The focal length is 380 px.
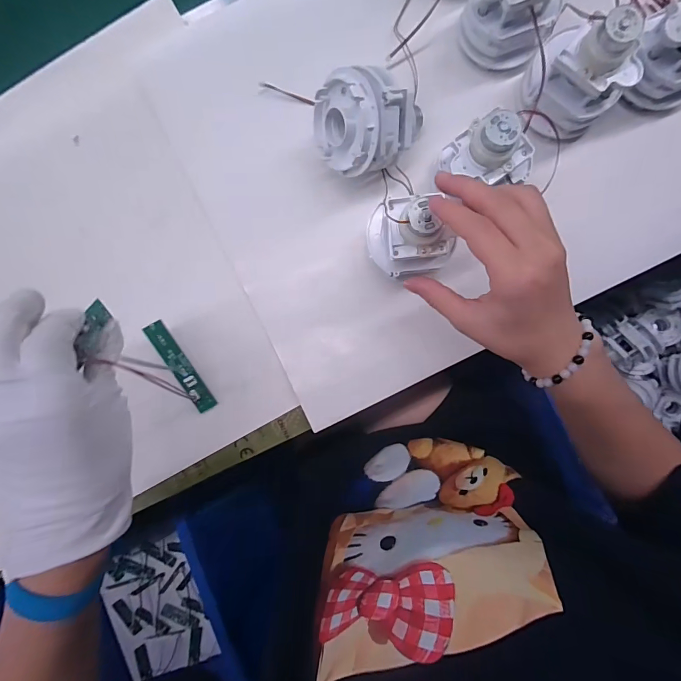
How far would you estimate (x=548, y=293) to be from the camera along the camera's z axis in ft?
0.695

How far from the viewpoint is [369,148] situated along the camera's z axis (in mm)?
274

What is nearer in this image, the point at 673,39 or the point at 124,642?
the point at 673,39

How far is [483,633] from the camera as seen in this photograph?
215 millimetres

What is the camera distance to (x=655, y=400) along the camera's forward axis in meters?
0.601

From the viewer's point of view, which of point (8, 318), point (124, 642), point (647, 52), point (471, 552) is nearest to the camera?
point (8, 318)

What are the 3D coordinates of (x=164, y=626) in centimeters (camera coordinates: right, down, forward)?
(-38.4, 62.3, 81.9)

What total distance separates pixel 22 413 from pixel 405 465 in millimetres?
331

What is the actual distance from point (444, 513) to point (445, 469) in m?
0.067

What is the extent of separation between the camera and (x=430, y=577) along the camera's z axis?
25.1 cm

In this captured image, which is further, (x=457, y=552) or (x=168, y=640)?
(x=168, y=640)

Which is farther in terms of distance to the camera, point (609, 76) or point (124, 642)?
point (124, 642)

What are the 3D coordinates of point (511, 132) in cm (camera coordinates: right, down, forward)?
(11.2, -13.6, 24.5)

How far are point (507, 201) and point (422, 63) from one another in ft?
0.646

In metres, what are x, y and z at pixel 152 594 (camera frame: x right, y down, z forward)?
(-0.407, 0.551, 0.814)

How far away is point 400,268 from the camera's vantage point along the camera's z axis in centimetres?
29.7

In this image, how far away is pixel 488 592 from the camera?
0.230 metres

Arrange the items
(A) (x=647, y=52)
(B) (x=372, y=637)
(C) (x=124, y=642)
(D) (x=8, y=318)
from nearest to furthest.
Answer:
(D) (x=8, y=318), (B) (x=372, y=637), (A) (x=647, y=52), (C) (x=124, y=642)

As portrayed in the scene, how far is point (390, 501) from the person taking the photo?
1.210 ft

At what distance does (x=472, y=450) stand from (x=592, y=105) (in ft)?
1.032

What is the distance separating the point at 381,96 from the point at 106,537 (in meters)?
0.327

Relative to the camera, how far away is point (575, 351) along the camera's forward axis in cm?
23.5

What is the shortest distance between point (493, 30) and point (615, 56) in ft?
0.303
